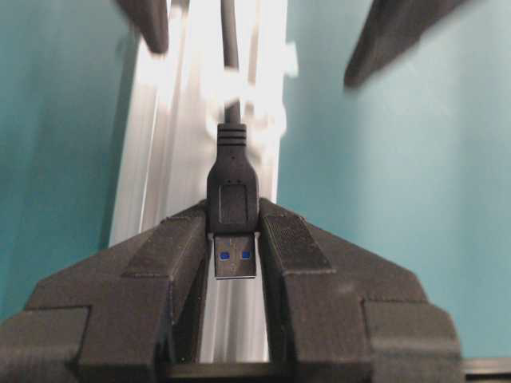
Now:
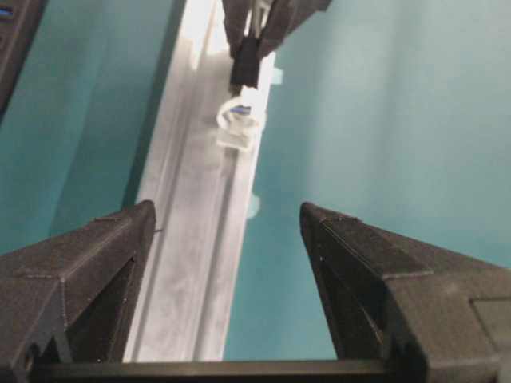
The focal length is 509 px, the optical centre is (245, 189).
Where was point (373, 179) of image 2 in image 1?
out of view
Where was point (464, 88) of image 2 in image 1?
out of view
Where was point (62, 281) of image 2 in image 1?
on the gripper
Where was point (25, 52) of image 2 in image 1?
out of view
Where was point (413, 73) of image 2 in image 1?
[494, 187]
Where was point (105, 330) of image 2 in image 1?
on the gripper
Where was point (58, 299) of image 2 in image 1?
on the gripper
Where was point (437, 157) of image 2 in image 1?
out of view
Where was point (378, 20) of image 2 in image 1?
[427, 106]
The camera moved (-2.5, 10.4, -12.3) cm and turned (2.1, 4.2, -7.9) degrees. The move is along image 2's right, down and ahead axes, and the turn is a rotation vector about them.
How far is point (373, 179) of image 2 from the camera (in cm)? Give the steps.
Same point in image 1: out of view, so can't triangulate
Depth ≈ 32.8 cm
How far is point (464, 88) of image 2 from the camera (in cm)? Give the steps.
Same point in image 1: out of view, so can't triangulate
Depth ≈ 36.6 cm
